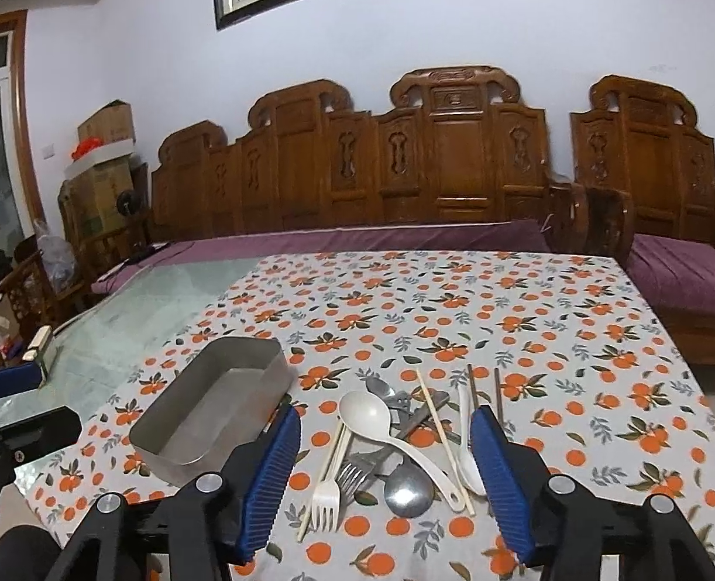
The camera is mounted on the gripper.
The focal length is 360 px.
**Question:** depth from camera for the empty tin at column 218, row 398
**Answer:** Relative to the camera, the empty tin at column 218, row 398 sits at a depth of 17.2 in.

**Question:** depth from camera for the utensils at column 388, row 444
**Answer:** Relative to the camera, the utensils at column 388, row 444 sits at a depth of 13.2 in.

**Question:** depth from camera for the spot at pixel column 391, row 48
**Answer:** Relative to the camera, the spot at pixel column 391, row 48 sits at a depth of 50.1 in.

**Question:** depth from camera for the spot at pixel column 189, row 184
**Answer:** Relative to the camera, the spot at pixel column 189, row 184 sits at a depth of 71.0 in.

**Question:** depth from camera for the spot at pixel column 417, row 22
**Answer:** Relative to the camera, the spot at pixel column 417, row 22 sits at a depth of 46.6 in.

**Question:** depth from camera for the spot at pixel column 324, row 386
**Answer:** Relative to the camera, the spot at pixel column 324, row 386 sits at a depth of 17.1 in.

